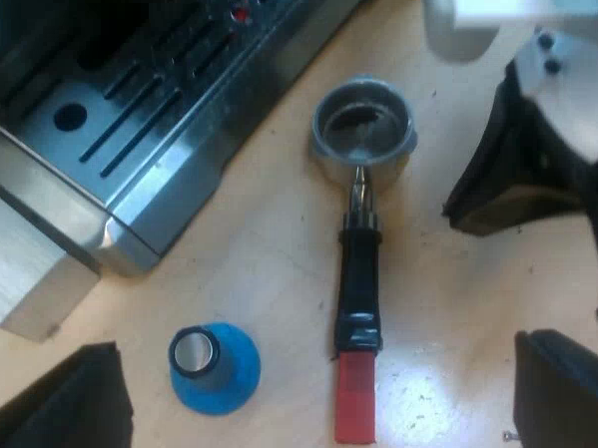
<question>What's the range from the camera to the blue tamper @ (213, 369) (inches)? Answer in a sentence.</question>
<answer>Along the camera's viewing axis, the blue tamper @ (213, 369) is 11.1 in out.</answer>
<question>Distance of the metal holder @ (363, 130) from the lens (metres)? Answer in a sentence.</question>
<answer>The z-distance from the camera to the metal holder @ (363, 130) is 0.377 m.</answer>
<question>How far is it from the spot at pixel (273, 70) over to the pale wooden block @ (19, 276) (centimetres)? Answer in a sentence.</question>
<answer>From the spot at pixel (273, 70) to the pale wooden block @ (19, 276) it is 18.2 cm.</answer>
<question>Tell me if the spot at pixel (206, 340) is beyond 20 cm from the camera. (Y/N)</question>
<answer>Y</answer>
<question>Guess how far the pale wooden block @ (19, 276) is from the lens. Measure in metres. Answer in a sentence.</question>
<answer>Seen from the camera, the pale wooden block @ (19, 276) lies at a depth of 0.318 m.</answer>
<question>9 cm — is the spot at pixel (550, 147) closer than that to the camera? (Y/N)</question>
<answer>N</answer>
